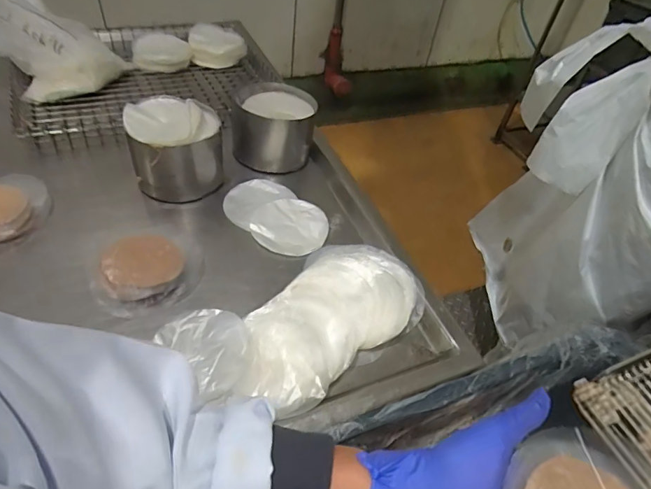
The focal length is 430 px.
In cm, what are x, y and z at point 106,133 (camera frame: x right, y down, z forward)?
(-39.9, -20.2, 77.9)

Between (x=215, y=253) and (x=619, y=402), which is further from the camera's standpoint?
(x=215, y=253)

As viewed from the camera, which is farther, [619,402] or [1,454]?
[619,402]

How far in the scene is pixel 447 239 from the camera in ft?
6.297

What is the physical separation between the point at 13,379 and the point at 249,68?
0.994 m

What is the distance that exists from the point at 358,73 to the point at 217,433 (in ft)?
8.789

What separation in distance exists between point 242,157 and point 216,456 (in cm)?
60.2

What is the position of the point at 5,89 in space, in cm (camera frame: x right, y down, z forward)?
(-61.3, -29.6, 81.5)

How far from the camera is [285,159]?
81.4cm

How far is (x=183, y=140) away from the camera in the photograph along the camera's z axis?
630 mm

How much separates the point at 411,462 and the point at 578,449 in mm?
131

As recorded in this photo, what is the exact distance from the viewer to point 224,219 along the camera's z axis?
672 mm

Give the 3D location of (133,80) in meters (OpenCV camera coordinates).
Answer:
(-0.413, -0.350, 0.917)

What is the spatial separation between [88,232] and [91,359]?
0.428 meters

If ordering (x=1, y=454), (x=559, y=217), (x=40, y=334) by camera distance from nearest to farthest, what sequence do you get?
1. (x=1, y=454)
2. (x=40, y=334)
3. (x=559, y=217)

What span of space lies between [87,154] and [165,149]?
0.793 ft

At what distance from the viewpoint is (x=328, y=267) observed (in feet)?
1.913

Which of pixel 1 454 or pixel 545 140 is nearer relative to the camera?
pixel 1 454

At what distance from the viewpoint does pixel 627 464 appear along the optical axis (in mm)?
306

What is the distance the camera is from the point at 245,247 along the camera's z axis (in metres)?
0.647

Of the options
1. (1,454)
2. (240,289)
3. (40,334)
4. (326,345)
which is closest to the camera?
(1,454)

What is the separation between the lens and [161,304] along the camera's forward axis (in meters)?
0.558

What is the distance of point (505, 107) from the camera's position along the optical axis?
254.7cm
